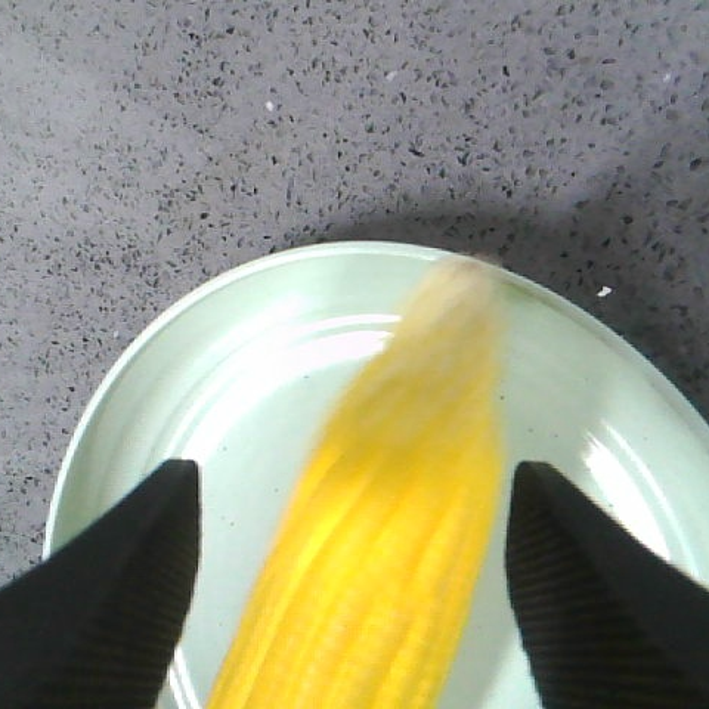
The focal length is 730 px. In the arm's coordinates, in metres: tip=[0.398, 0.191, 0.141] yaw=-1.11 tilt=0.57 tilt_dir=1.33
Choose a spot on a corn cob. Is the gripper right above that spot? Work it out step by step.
Corn cob: pixel (356, 609)
Where the gripper would land: (429, 472)
Gap right in the image ≈ -0.014 m
Gap up in the image ≈ -0.030 m
Image right, in the arm's axes = (cos(yaw), sin(yaw)) = (cos(-1.11), sin(-1.11)) = (0.445, -0.896)
Image up, in the arm's axes = (-sin(yaw), cos(yaw)) = (0.896, 0.445)
Move = gap right × image right + gap up × image up = -0.014 × (0.445, -0.896) + (-0.030) × (0.896, 0.445) = (-0.033, -0.001) m
New position = tip + move = (0.398, 0.191) + (-0.033, -0.001) = (0.365, 0.190) m
Distance to move = √((-0.033)² + (-0.001)²) = 0.033 m
Lined up (within 0.02 m)? 0.033 ≥ 0.02, so no
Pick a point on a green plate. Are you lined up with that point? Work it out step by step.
Green plate: pixel (229, 383)
Where the gripper would land: (429, 472)
Gap right in the image ≈ -0.073 m
Gap up in the image ≈ 0.012 m
Image right, in the arm's axes = (cos(yaw), sin(yaw)) = (cos(-1.11), sin(-1.11)) = (0.445, -0.896)
Image up, in the arm's axes = (-sin(yaw), cos(yaw)) = (0.896, 0.445)
Move = gap right × image right + gap up × image up = -0.073 × (0.445, -0.896) + 0.012 × (0.896, 0.445) = (-0.022, 0.071) m
New position = tip + move = (0.398, 0.191) + (-0.022, 0.071) = (0.376, 0.262) m
Distance to move = √((-0.022)² + 0.071²) = 0.074 m
Lined up (within 0.02 m)? 0.074 ≥ 0.02, so no
